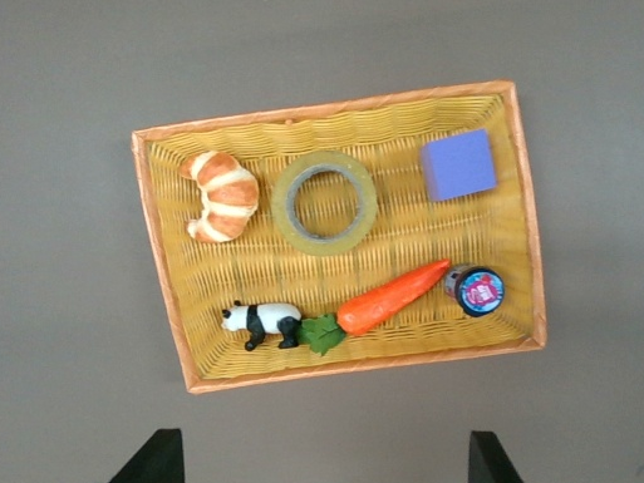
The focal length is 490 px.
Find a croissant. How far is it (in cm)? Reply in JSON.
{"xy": [229, 186], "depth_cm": 51.0}
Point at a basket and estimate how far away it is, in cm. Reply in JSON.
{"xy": [487, 227], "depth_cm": 55.8}
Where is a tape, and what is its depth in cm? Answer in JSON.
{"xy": [315, 163], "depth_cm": 50.6}
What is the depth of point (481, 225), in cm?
56.0
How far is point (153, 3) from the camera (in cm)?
53.8
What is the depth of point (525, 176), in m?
0.497
